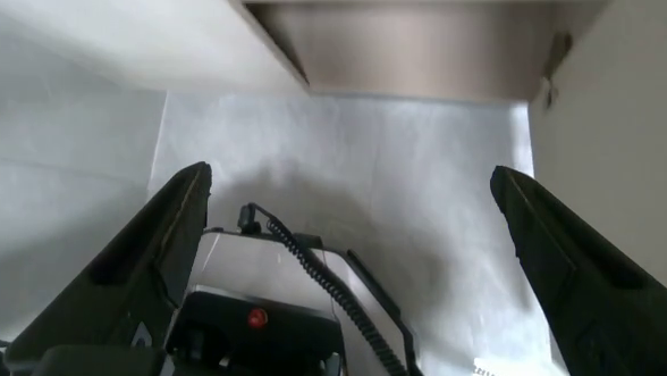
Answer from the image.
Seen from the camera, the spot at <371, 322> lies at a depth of 51.2cm.
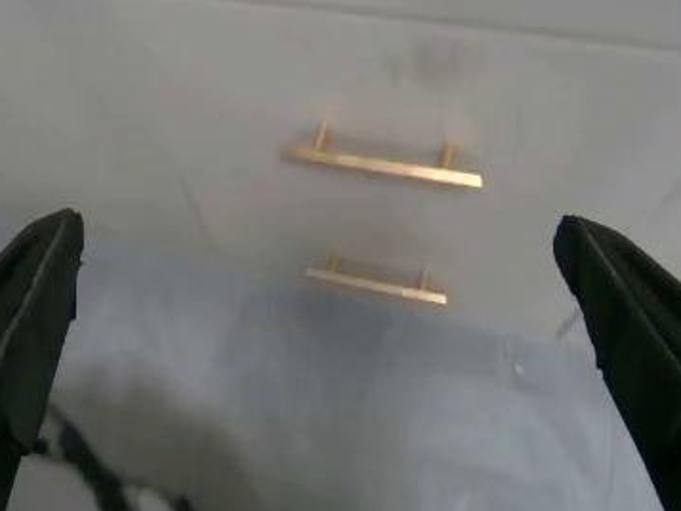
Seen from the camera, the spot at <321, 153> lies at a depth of 53.3cm.
